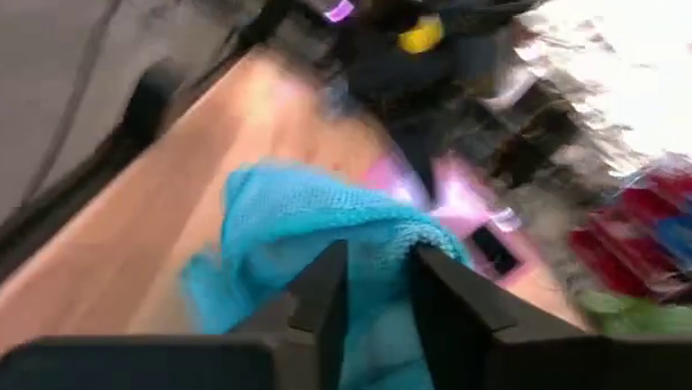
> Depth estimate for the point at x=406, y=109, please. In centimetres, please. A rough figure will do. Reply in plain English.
The camera is separated from the point at x=406, y=109 by 31 cm.
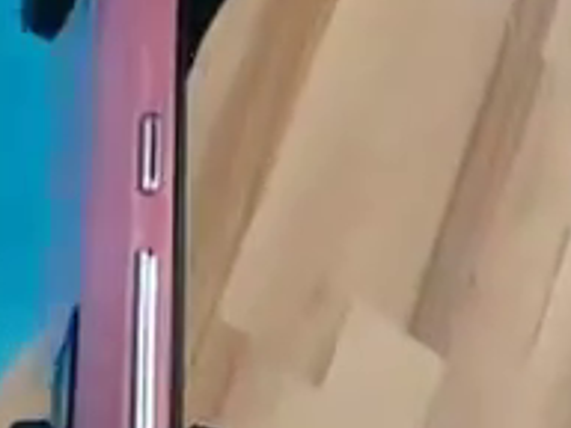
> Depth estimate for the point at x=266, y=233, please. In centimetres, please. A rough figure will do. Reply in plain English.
The camera is separated from the point at x=266, y=233 by 30 cm.
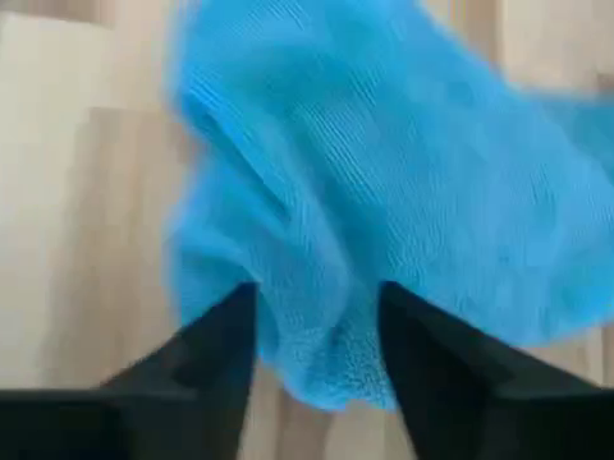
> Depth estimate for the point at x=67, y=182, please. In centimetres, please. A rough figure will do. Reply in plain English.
The camera is separated from the point at x=67, y=182 by 16 cm.
